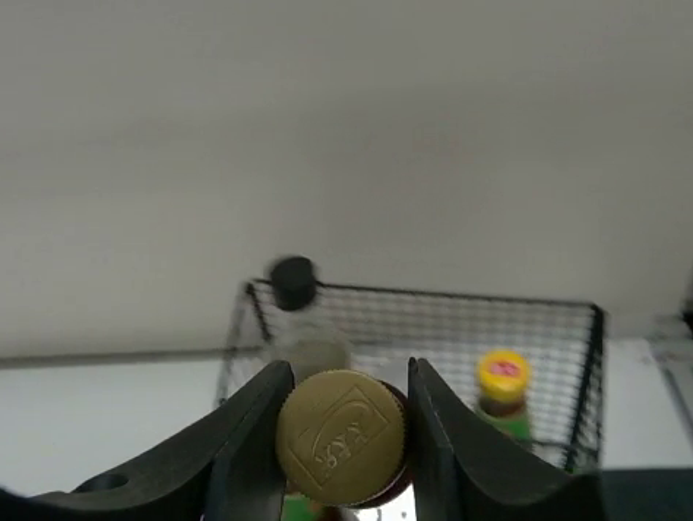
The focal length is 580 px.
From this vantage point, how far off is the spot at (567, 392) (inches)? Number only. 23.3
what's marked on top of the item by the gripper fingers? It has a raised diamond outline with letter-like characters inside it.
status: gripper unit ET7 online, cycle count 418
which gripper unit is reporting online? Unit ET7
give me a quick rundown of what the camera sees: Two dark gripper fingers are around a round gold-coloured cap in the foreground. Behind it is a dark wire mesh basket on a white surface, with a black-capped container and a yellow-capped one by it. The background is a plain pale wall.
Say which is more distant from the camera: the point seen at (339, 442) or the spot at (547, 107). spot at (547, 107)
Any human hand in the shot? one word No
